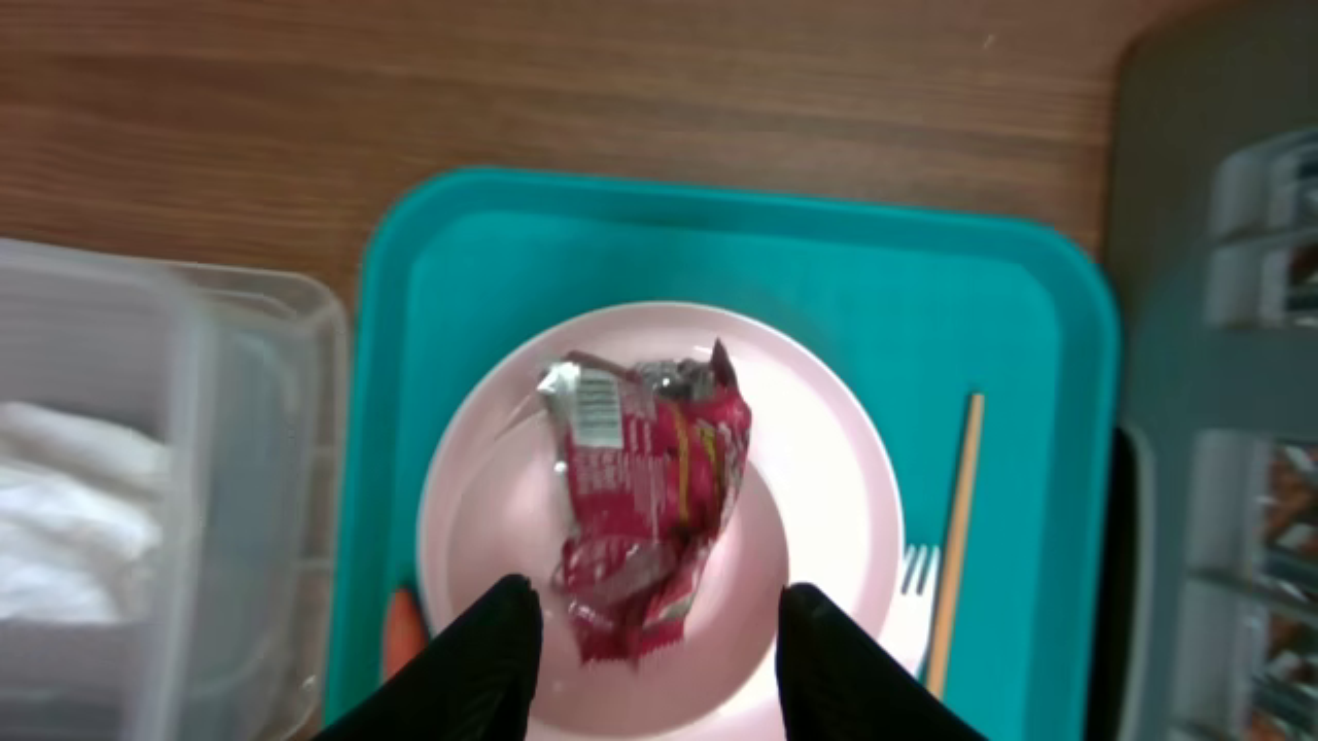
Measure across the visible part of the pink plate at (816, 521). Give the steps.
Actual size ≈ 18.4 cm
Opposite edges: (419, 521), (900, 521)
Size in pixels = 900 − 419 = 481 px
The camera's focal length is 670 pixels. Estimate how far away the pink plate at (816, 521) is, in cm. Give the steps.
Depth = focal length × actual size ÷ size in pixels = 670 × 18.4 ÷ 481 = 25.6 cm
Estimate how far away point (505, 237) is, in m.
0.27
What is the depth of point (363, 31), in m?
0.28
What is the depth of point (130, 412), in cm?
27.0
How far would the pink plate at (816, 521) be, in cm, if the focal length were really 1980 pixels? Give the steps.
Depth = focal length × actual size ÷ size in pixels = 1980 × 18.4 ÷ 481 = 75.7 cm
